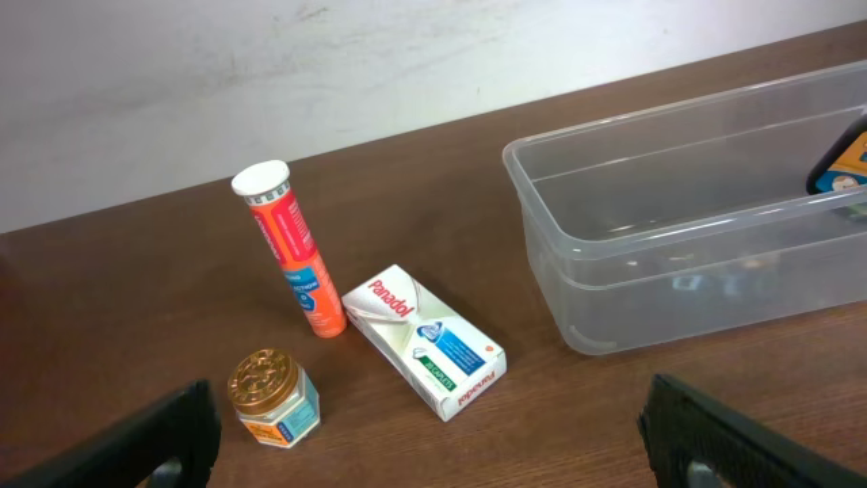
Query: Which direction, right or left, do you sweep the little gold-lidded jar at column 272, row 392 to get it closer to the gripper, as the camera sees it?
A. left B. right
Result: B.
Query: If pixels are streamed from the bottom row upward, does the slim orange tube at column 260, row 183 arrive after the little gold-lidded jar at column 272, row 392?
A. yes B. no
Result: A.
